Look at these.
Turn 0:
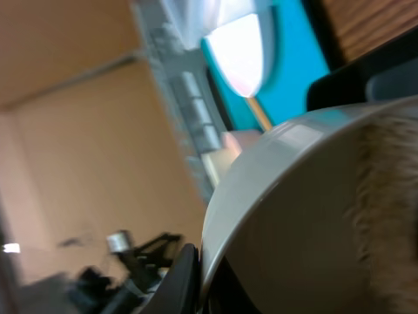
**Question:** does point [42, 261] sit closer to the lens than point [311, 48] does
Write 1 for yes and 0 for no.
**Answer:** 0

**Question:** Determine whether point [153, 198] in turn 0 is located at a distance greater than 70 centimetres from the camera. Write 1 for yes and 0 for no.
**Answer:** 1

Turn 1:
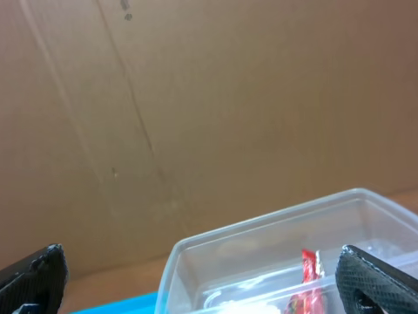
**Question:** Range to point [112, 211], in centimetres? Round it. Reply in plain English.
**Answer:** It's roughly 66 centimetres from the lens.

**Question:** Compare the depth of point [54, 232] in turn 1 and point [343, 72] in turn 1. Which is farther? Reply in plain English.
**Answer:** Probably point [54, 232] in turn 1.

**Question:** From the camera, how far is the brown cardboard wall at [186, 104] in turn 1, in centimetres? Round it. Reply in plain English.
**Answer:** Roughly 60 centimetres.

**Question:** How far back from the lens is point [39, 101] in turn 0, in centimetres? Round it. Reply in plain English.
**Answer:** About 99 centimetres.

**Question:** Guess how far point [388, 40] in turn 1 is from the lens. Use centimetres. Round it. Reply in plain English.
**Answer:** Roughly 55 centimetres from the viewpoint.

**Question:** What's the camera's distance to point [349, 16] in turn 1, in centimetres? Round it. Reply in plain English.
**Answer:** Point [349, 16] in turn 1 sits about 54 centimetres away.

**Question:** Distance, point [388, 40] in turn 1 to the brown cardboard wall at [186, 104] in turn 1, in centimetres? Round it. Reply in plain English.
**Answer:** Around 41 centimetres, point to point.

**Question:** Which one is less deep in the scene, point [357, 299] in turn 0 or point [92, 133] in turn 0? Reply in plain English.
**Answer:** Point [357, 299] in turn 0.

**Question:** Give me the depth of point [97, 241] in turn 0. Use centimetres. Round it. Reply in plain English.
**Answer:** Roughly 108 centimetres from the viewpoint.

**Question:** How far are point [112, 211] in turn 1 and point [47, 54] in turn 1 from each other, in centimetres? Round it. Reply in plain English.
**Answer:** roughly 37 centimetres

